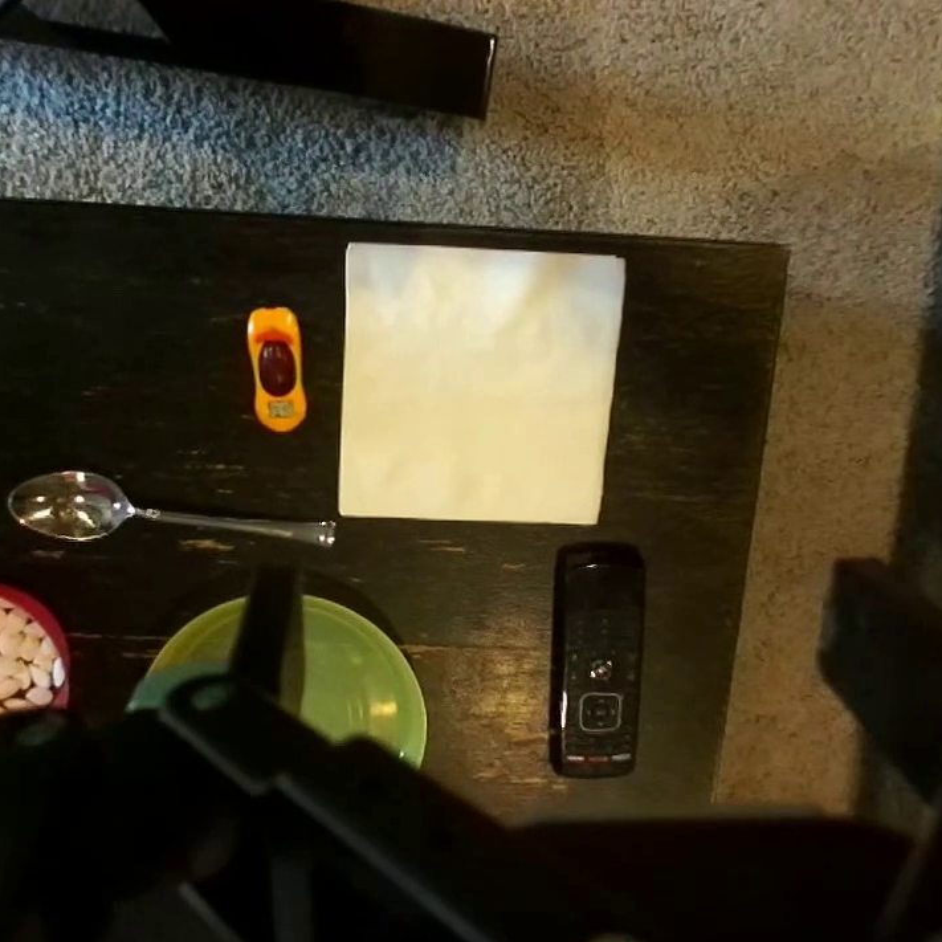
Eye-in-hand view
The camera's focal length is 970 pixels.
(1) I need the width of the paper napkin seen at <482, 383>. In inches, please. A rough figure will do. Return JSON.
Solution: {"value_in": 7}
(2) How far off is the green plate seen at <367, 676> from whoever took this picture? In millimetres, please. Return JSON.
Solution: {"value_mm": 630}
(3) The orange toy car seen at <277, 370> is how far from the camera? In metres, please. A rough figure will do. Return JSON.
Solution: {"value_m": 0.58}
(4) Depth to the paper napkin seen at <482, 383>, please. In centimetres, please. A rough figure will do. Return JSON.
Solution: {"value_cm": 60}
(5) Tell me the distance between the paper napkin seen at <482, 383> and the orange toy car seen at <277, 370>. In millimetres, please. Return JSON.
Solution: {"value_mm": 125}
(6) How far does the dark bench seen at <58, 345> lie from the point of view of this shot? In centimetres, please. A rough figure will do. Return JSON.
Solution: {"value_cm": 58}
